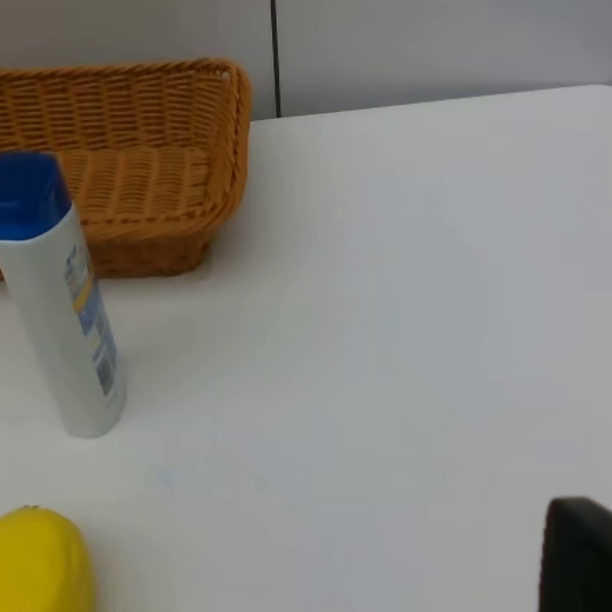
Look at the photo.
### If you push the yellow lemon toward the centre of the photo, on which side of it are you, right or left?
left

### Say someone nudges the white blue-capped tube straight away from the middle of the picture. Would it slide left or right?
left

